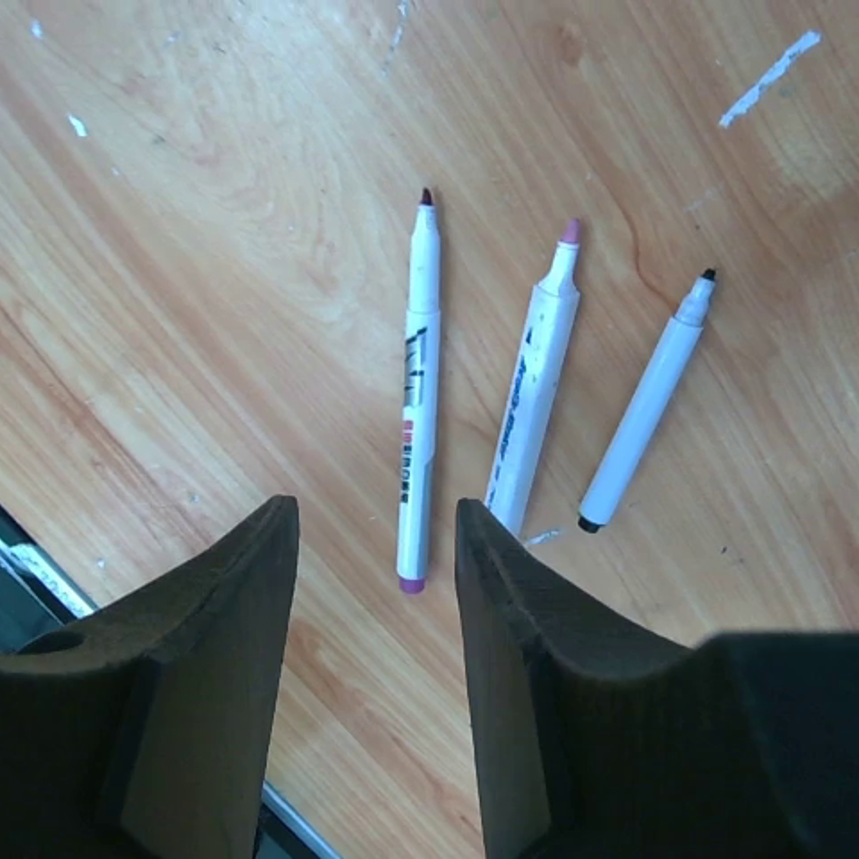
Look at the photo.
the marker at column 682, row 331 left/right of gripper = right
the marker at column 682, row 331 approach depth from the jaw tips (inches) = 2.3
the pen at column 423, row 314 side relative to gripper (left/right) = right
approach-axis distance from the fingertips to the pen at column 423, row 314 (inches) = 2.8
